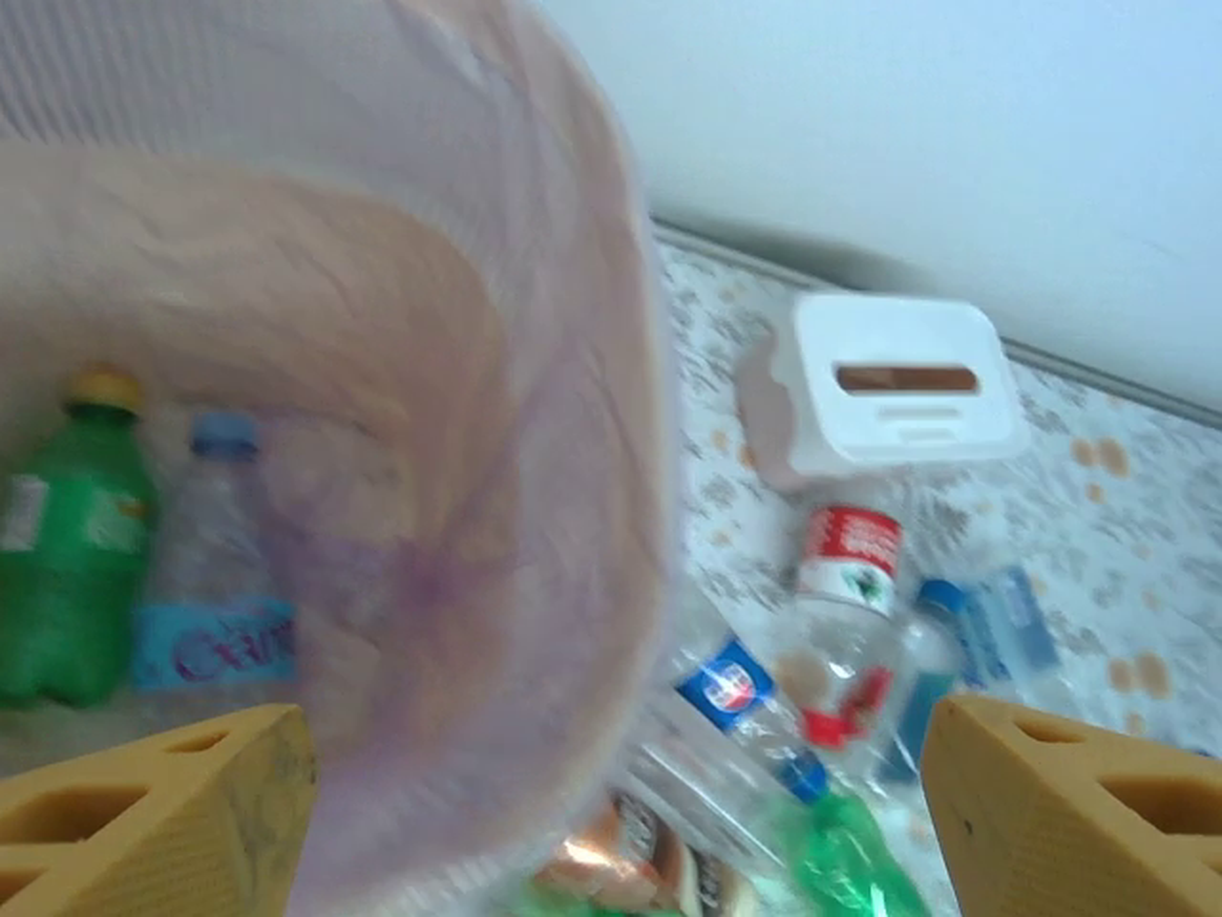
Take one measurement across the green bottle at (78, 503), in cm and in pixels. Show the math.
Real size ≈ 15.6 cm
Opposite edges: (78, 375), (78, 705)
Size in pixels = 705 − 375 = 330 px
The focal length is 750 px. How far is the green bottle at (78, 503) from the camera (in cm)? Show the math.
Distance from the camera = focal length × real size / size in pixels = 750 × 15.6 / 330 = 35.5 cm
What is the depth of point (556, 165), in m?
0.225
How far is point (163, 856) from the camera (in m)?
0.065
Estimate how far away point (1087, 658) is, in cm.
61.9
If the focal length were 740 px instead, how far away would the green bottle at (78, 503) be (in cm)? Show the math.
Distance from the camera = focal length × real size / size in pixels = 740 × 15.6 / 330 = 35.0 cm
